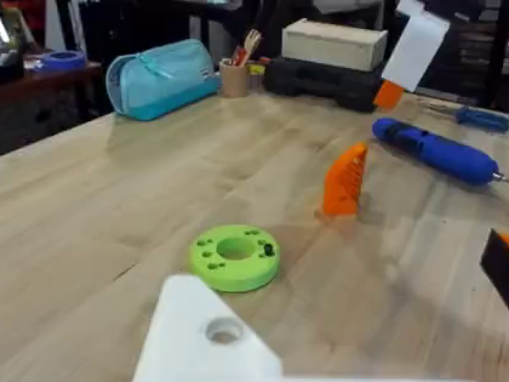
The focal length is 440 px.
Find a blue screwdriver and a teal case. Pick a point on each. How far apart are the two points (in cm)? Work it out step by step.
Blue screwdriver: pixel (447, 155), depth: about 60.6 cm
Teal case: pixel (161, 78), depth: about 74.0 cm
Offset in the image plane: about 45.4 cm
Depth offset = 74.0 - 60.6 = 13.4 cm
Total distance = sqrt(offset in the image plane^2 + depth offset^2) = sqrt(45.4^2 + 13.4^2) = 47.3 cm
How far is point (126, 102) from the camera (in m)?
0.717
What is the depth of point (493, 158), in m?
0.688
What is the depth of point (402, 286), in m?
0.431
